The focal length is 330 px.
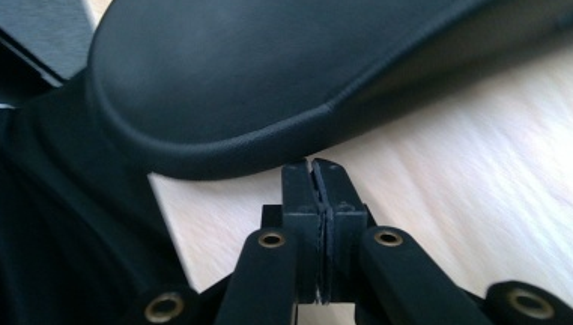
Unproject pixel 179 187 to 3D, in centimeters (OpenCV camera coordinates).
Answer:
(-4.0, 0.9, 12.1)

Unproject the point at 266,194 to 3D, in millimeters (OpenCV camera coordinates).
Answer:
(-7, 11, 112)

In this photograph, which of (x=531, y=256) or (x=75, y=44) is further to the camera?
(x=75, y=44)

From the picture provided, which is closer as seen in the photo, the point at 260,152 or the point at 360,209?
the point at 360,209

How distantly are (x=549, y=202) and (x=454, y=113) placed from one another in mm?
39

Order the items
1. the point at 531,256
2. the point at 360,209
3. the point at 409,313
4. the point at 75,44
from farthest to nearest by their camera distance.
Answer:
the point at 75,44 → the point at 531,256 → the point at 360,209 → the point at 409,313

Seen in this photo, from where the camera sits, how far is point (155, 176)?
0.12m

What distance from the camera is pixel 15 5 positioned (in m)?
0.99

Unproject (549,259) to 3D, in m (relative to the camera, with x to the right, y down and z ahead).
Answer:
(0.080, 0.029, 0.099)

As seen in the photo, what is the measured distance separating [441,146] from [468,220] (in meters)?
0.03

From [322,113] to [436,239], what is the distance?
0.180 ft

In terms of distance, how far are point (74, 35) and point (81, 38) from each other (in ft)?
0.10

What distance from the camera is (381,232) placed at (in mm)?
71

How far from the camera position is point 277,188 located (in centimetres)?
10.6

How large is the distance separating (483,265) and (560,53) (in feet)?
0.24

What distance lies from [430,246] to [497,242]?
0.02 meters

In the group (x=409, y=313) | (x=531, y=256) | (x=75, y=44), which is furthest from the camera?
(x=75, y=44)

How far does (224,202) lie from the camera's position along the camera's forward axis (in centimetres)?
11.7

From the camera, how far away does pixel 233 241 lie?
114 millimetres

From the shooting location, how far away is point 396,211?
4.24 inches

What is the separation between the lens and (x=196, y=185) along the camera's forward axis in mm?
120

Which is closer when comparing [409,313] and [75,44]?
[409,313]

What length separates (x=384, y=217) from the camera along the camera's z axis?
10.8 centimetres
